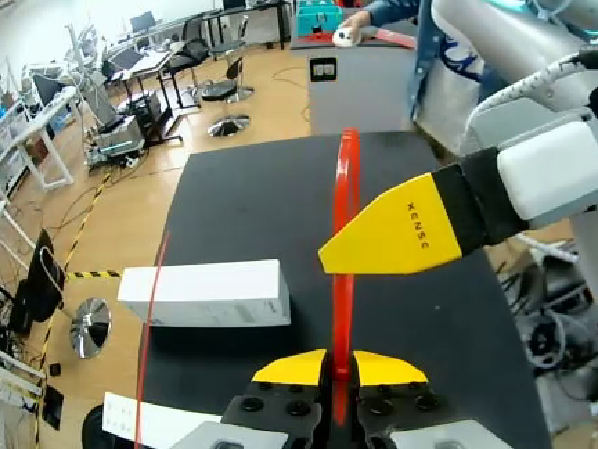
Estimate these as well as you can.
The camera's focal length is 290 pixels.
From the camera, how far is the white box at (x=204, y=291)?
It's 400 mm away.

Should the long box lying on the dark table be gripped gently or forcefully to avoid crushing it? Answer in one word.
Gently

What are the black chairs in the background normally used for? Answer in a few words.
Sitting on

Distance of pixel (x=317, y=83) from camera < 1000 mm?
No

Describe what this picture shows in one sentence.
A robot gripper with yellow-tipped fingers holds a thin red strip over a black table with a white box on it, while another yellow-tipped robot arm reaches in from the right in a lab-like room.

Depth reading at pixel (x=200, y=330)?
Depth: 477 mm.

